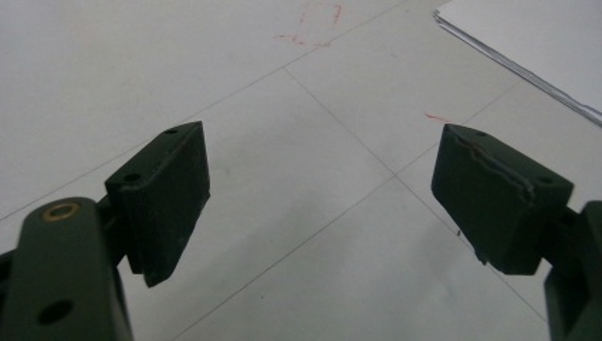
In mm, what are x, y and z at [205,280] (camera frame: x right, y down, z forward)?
(-39, 44, 123)

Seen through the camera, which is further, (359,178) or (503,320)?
(359,178)

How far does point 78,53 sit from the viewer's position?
19.7 cm

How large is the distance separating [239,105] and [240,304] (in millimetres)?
101

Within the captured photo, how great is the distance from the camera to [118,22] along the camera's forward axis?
212 millimetres

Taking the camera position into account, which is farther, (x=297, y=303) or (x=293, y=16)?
(x=293, y=16)

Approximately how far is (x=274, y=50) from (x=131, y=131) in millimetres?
95

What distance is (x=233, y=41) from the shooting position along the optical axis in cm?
19.5

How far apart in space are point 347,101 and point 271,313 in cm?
11.0

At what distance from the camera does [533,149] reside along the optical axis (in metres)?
0.145

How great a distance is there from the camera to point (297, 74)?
17.8 cm

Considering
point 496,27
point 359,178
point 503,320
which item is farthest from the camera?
point 496,27

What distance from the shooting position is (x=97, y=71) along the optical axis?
0.616 ft

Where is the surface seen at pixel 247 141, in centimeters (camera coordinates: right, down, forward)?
(-2.7, -1.5, 15.7)

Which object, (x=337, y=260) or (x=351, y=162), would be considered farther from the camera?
(x=351, y=162)

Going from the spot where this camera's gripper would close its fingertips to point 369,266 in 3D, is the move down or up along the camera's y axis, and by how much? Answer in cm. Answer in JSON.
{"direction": "down", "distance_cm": 4.3}

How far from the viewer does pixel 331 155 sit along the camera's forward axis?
15.0 centimetres

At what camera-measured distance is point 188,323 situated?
0.380ft

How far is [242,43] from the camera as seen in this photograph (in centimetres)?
19.4

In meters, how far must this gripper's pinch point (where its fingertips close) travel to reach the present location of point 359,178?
0.043

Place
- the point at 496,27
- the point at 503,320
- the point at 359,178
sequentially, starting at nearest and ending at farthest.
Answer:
1. the point at 503,320
2. the point at 359,178
3. the point at 496,27

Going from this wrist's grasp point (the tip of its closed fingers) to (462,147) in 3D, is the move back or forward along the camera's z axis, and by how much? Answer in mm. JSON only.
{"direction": "back", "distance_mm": 21}

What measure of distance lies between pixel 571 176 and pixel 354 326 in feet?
0.387

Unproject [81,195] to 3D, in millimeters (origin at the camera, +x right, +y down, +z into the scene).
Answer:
(-104, 12, 145)

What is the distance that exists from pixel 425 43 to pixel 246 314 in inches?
6.96

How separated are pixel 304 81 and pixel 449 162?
0.104 meters

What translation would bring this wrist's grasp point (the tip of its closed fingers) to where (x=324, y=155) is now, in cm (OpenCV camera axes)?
(0.7, -0.3, 4.3)
